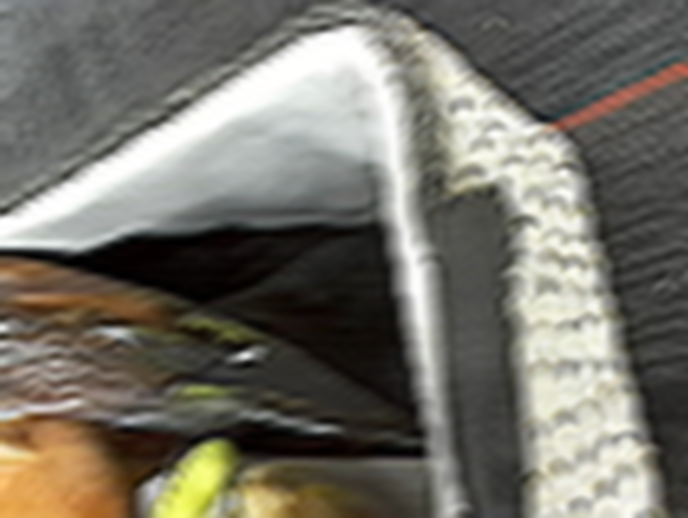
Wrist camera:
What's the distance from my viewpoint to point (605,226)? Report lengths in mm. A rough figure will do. about 311 millimeters
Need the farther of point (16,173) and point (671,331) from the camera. point (16,173)
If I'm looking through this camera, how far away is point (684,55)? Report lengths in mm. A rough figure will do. about 286 millimeters
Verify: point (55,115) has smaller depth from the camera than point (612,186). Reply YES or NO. NO
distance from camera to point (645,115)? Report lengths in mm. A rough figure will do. about 298 millimeters
